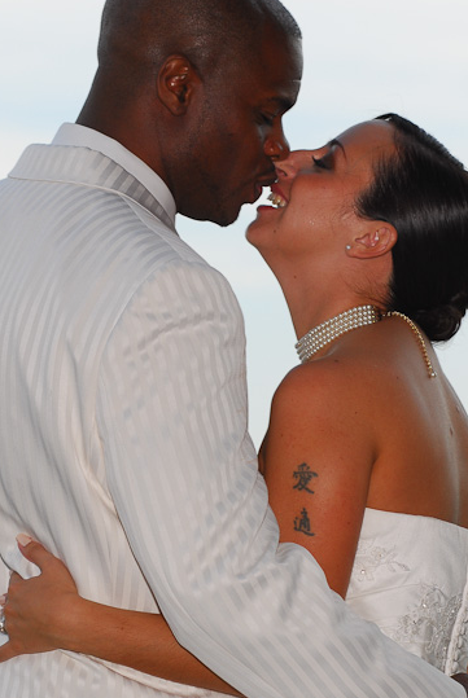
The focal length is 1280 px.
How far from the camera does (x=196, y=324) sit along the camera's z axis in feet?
7.06

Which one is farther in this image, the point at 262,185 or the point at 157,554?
the point at 262,185

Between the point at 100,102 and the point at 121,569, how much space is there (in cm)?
95

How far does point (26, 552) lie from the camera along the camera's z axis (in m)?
2.27

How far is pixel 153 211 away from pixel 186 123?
0.20 m

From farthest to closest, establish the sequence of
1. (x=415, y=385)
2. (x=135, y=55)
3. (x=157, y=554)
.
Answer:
(x=415, y=385) → (x=135, y=55) → (x=157, y=554)

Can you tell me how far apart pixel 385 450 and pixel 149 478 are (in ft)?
2.98

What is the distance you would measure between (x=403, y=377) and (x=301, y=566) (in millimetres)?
870

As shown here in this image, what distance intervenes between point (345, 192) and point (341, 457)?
910 mm

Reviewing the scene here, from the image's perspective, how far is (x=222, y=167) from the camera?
266cm

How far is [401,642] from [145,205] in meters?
1.16

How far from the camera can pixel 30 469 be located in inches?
87.7

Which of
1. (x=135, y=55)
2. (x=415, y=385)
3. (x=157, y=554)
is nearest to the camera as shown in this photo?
(x=157, y=554)

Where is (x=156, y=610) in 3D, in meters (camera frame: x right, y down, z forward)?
(-0.14, 0.46, 2.24)

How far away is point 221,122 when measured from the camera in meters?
2.60

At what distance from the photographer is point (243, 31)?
101 inches

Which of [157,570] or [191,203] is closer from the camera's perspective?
[157,570]

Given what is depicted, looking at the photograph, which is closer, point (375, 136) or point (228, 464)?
point (228, 464)

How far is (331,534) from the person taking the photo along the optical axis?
2.69 m

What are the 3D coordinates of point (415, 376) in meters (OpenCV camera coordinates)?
(0.43, 0.06, 3.03)

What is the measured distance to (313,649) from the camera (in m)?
2.18

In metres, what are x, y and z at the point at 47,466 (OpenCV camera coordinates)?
(-0.32, 0.20, 2.20)

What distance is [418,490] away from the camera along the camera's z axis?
290 centimetres
